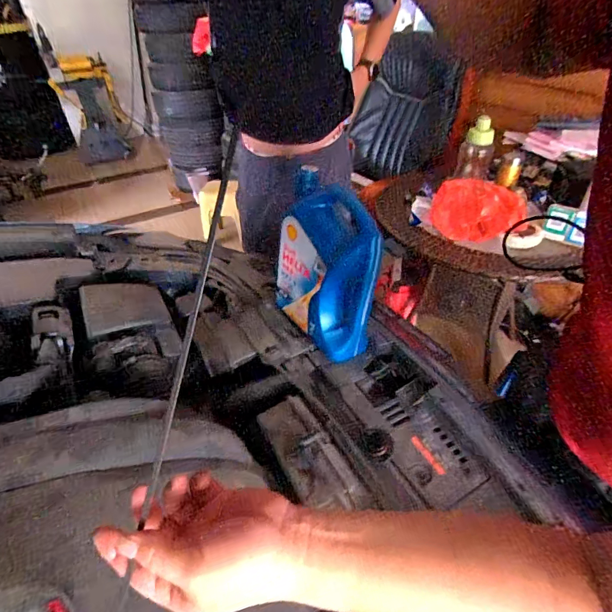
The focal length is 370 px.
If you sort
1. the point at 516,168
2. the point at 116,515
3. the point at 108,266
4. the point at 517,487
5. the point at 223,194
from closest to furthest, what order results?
the point at 116,515
the point at 517,487
the point at 108,266
the point at 516,168
the point at 223,194

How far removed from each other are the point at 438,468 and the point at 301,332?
356 millimetres

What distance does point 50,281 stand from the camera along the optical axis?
837 mm

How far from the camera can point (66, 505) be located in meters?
0.426

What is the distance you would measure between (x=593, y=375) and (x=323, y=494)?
44.8 centimetres

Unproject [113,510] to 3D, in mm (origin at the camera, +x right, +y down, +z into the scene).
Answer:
(-222, 236, 432)

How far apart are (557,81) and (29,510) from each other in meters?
1.843

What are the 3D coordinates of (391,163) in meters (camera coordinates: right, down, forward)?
(0.463, -0.771, 2.025)

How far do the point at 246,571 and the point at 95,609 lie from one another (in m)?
0.240

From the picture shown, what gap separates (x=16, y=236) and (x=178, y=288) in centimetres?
42.7

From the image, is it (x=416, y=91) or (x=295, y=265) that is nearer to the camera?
(x=295, y=265)

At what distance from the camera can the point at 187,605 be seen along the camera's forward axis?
24.3 cm

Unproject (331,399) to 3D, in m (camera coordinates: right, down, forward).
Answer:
(0.045, 0.164, 0.659)

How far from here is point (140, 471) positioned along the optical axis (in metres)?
0.473

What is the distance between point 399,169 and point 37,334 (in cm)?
183.1

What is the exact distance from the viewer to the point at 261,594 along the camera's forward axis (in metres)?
0.244

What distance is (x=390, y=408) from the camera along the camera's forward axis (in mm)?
645

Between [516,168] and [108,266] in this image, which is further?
[516,168]

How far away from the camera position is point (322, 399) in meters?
0.659

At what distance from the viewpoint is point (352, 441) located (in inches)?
23.08

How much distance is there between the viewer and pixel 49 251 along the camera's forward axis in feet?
3.069

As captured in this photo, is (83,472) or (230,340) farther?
(230,340)

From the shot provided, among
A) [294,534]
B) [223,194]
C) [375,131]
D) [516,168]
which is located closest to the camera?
[294,534]
